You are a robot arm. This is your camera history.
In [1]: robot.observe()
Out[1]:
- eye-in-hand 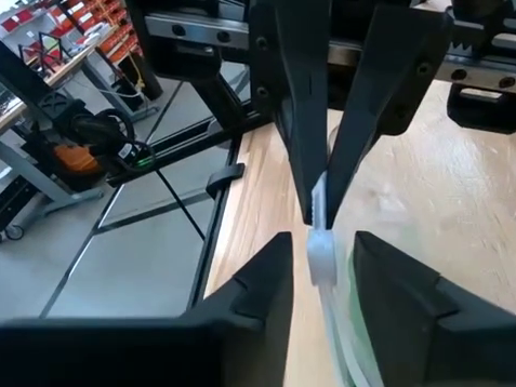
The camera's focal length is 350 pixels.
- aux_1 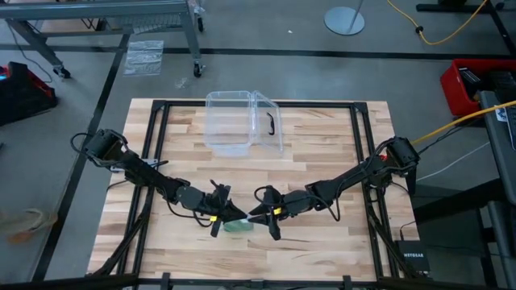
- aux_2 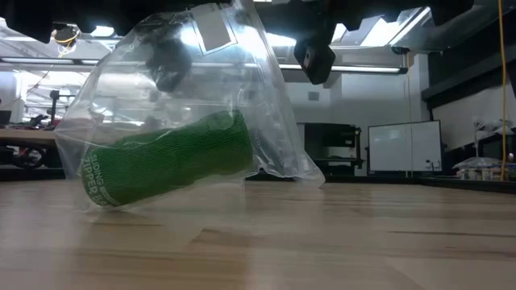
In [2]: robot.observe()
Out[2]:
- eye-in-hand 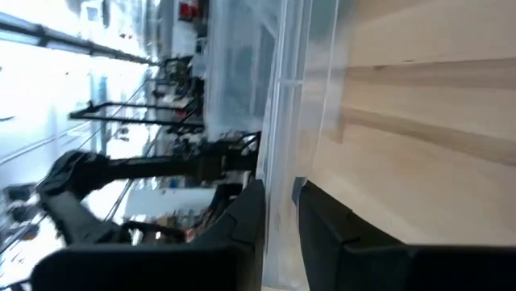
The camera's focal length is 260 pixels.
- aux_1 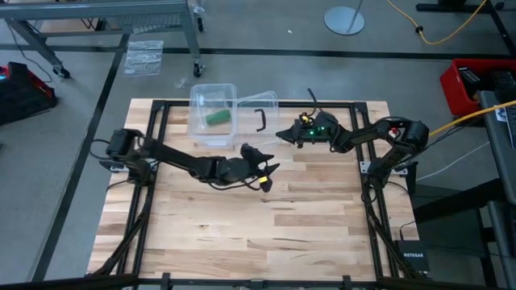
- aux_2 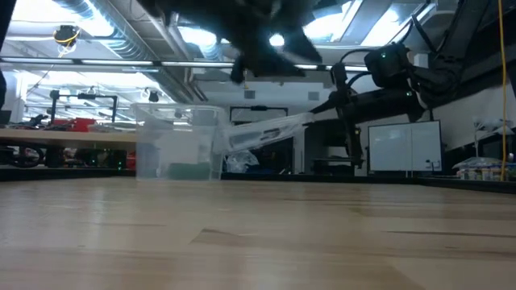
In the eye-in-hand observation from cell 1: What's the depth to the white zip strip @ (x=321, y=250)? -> Approximately 0.099 m.
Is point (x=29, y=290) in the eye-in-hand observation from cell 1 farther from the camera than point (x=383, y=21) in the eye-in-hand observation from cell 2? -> Yes.
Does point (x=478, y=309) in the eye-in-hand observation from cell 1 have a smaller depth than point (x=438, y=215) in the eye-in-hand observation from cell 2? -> Yes.
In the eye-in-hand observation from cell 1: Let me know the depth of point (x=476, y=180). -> Approximately 0.275 m.
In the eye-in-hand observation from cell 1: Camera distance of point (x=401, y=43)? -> Approximately 0.115 m.
